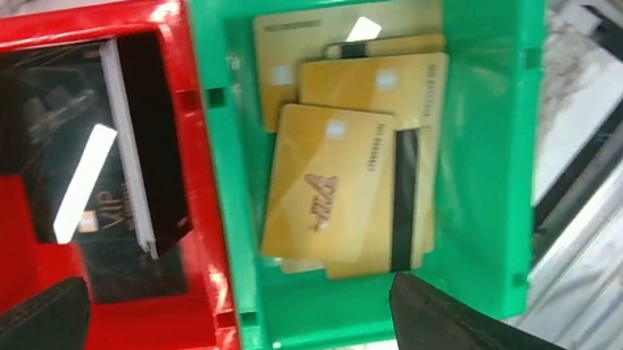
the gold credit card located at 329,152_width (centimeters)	5
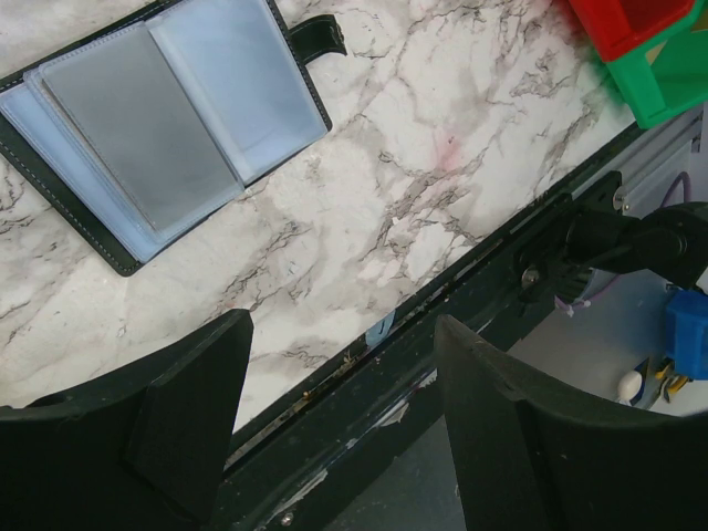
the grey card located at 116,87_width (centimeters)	5
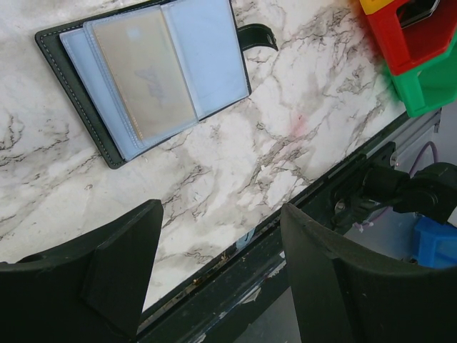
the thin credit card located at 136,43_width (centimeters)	5
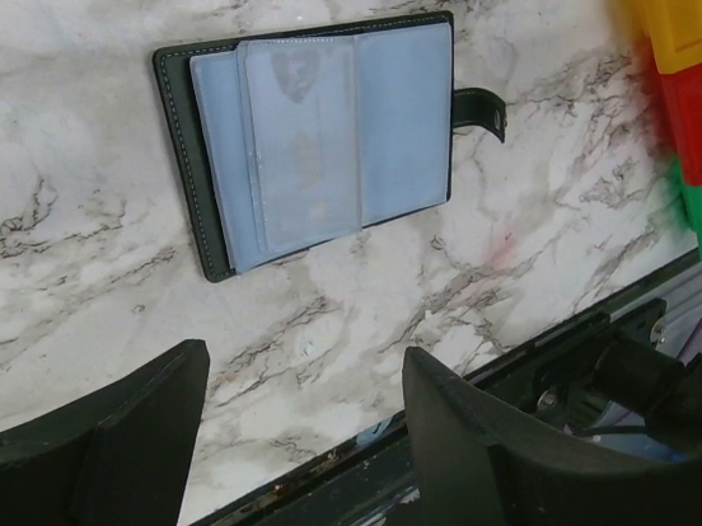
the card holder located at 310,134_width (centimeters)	10
